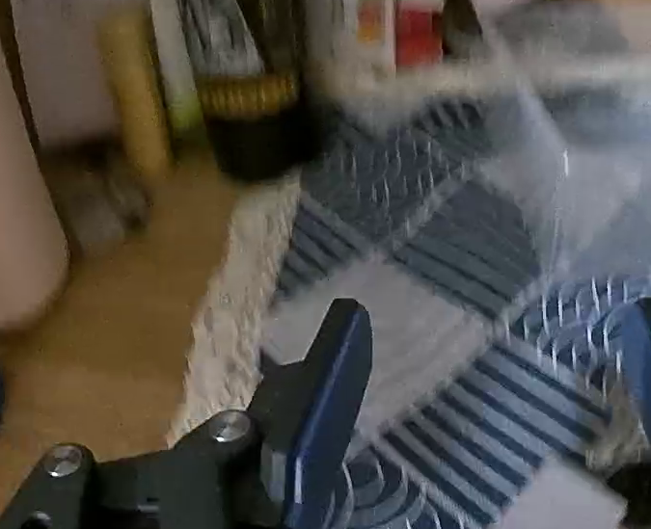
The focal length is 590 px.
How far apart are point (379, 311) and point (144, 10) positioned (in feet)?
0.701

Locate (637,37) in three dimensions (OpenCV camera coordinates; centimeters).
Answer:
(19.4, -14.3, 31.6)

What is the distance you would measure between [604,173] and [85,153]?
1.046 ft

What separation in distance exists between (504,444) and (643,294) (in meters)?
0.100

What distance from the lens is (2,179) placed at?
0.244 metres

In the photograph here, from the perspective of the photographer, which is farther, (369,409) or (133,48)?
(133,48)

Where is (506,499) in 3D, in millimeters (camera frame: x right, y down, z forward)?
(56, 82, 185)

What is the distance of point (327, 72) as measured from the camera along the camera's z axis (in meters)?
0.352

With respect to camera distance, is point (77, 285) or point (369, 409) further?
point (77, 285)

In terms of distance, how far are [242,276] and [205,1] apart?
5.15 inches

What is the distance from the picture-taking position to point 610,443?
7.57 inches

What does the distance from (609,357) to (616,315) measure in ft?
0.076

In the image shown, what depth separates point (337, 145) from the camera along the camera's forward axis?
0.350 m

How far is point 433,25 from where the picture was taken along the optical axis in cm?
34.1

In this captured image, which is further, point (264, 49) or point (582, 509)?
point (264, 49)

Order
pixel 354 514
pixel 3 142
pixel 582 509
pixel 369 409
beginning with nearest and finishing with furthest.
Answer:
pixel 582 509 → pixel 354 514 → pixel 369 409 → pixel 3 142

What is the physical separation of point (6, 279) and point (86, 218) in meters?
0.081

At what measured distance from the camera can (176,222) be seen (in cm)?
32.5

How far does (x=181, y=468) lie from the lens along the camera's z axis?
0.079 m

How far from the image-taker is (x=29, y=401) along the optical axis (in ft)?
0.803

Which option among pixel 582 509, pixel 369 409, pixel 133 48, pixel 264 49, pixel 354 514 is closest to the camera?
pixel 582 509

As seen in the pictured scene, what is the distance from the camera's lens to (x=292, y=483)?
8.0cm

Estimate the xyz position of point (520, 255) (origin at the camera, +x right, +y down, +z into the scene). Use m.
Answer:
(0.090, -0.003, 0.264)
